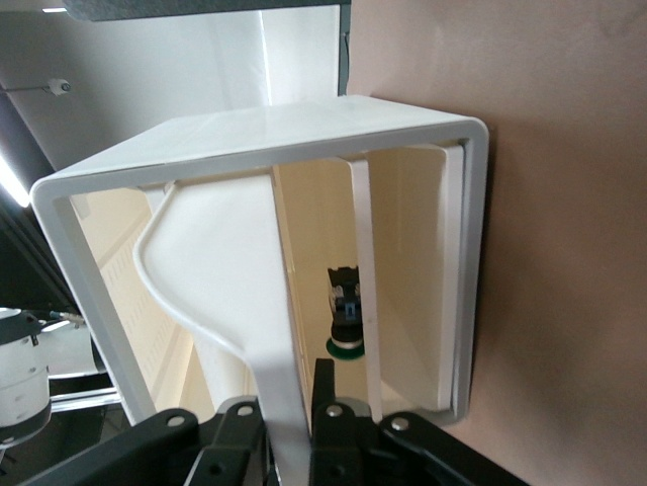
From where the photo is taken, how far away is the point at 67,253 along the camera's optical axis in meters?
0.25

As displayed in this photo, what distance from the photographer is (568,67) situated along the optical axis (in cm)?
19.4

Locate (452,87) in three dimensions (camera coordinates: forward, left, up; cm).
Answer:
(31.5, -10.2, 12.9)

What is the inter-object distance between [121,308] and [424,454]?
0.920ft

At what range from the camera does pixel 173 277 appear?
0.497ft

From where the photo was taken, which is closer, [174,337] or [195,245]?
[195,245]

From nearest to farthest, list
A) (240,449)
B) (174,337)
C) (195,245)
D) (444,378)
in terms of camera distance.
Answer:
1. (240,449)
2. (195,245)
3. (444,378)
4. (174,337)

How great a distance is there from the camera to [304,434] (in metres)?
0.12

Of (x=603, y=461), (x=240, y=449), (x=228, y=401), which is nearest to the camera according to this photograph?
(x=240, y=449)

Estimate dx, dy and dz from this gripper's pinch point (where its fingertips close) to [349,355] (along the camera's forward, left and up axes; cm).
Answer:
(17.9, -3.0, -3.3)

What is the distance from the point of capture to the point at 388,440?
0.11m

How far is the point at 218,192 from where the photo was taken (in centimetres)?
23.3

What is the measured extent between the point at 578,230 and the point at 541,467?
0.545 feet

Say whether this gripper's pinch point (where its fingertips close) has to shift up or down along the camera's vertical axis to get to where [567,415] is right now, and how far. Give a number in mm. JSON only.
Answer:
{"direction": "down", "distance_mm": 36}

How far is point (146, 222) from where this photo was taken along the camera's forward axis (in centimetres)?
38.8

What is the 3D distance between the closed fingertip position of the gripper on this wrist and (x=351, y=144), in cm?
15.3

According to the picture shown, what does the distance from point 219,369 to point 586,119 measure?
0.27 meters

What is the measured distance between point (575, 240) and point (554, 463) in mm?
146

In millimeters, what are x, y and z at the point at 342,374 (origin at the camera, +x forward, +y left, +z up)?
(383, -15, -124)

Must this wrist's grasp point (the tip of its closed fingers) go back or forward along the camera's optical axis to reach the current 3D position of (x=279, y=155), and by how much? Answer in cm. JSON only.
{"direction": "forward", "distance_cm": 7.8}

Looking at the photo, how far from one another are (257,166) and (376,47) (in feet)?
1.15

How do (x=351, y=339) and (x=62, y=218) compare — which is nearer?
(x=62, y=218)

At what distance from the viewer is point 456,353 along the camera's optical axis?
0.34m

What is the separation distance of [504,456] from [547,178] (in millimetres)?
221

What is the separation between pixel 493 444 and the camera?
32.2 centimetres

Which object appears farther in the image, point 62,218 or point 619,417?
point 62,218

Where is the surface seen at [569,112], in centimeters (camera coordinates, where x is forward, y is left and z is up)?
(19.6, -12.3, 6.8)
